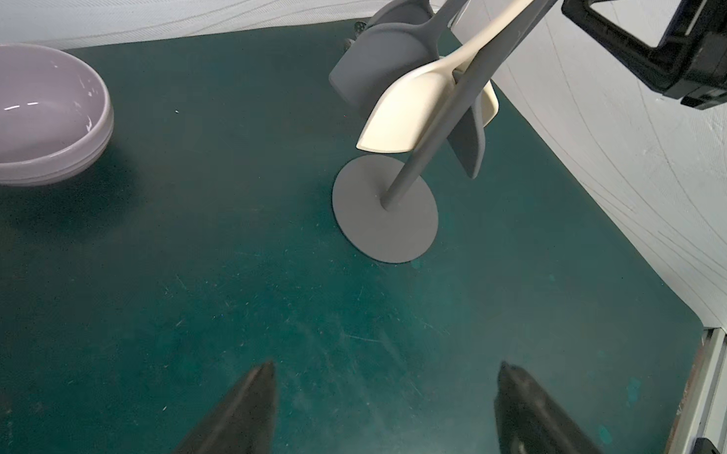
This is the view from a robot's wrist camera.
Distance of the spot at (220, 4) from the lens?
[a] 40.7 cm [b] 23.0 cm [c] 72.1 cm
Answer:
a
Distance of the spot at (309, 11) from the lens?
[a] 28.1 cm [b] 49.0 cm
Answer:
b
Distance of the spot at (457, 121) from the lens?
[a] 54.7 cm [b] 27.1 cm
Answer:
b
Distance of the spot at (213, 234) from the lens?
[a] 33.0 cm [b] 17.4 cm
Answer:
a
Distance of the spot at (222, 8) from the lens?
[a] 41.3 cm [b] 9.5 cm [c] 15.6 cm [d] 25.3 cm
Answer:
a
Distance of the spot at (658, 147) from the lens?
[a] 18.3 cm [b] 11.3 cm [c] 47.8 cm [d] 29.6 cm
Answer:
c
